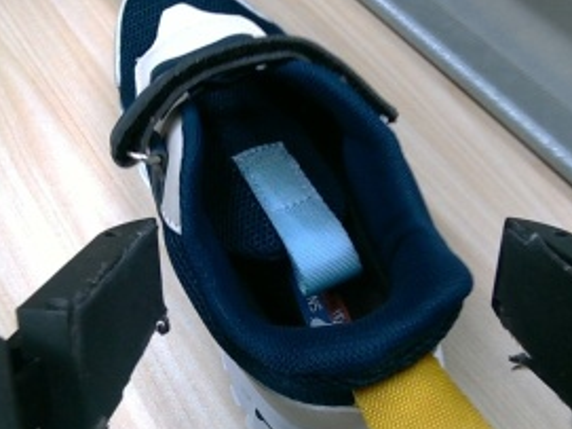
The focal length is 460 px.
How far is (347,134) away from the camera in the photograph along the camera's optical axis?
0.133 metres

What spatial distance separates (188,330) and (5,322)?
7.9cm

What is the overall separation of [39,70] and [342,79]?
0.194 metres

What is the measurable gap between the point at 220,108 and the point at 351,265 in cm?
6.2

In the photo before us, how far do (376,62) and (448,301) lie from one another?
171mm

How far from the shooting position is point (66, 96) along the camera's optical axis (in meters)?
0.238

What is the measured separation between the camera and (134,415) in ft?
0.598

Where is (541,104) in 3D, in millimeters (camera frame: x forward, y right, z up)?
(221, 124, 53)

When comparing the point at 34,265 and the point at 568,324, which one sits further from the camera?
the point at 34,265

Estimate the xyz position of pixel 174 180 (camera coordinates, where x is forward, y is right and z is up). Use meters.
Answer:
(0.121, -0.029, 0.009)

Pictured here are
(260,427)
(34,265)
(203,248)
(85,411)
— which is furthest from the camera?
(34,265)

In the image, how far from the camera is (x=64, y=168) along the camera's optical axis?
0.729ft

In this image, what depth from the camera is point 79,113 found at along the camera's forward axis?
9.21 inches

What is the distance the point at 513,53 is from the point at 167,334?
0.217 m

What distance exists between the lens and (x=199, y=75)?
113 mm

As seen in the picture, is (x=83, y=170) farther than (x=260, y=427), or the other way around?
(x=83, y=170)

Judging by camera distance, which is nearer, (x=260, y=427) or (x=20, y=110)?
(x=260, y=427)

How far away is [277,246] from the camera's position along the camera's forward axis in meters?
0.136

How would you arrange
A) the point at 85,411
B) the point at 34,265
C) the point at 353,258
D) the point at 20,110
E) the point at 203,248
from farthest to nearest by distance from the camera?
the point at 20,110 → the point at 34,265 → the point at 353,258 → the point at 203,248 → the point at 85,411

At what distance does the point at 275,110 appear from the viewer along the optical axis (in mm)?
143

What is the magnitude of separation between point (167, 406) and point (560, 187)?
198mm

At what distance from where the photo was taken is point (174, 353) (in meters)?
0.190

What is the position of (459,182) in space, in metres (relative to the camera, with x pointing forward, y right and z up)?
(0.214, 0.081, 0.015)
